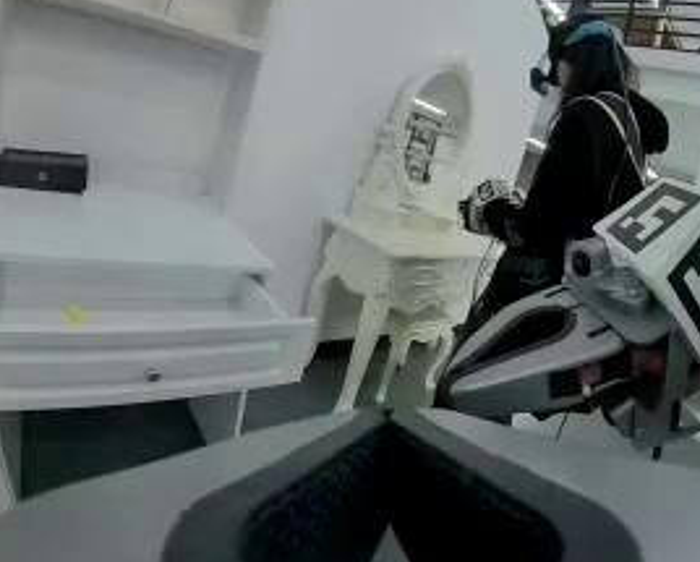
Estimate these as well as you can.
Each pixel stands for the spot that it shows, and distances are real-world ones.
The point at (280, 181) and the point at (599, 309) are 125 centimeters apart.
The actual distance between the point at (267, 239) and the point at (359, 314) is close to 68 centimeters.
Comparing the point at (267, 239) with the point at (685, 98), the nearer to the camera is the point at (267, 239).
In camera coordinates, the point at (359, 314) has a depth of 192 centimeters.
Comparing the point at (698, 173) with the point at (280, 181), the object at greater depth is the point at (698, 173).
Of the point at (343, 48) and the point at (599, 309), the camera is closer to the point at (599, 309).
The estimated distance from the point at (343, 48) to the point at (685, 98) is 340 centimeters.
